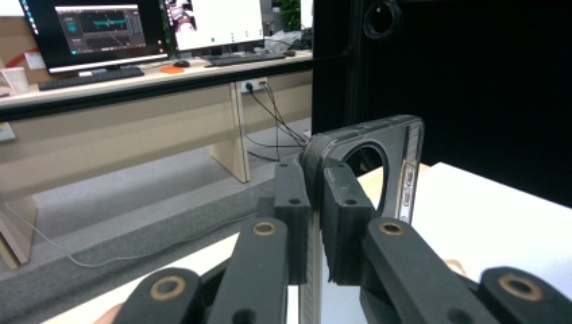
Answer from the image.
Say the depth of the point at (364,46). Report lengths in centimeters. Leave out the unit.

136.7

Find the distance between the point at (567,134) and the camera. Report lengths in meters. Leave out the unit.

0.914

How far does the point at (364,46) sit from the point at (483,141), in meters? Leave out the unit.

0.653

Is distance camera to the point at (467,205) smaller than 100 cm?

yes

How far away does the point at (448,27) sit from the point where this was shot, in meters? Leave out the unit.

1.095

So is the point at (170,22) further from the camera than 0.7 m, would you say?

yes

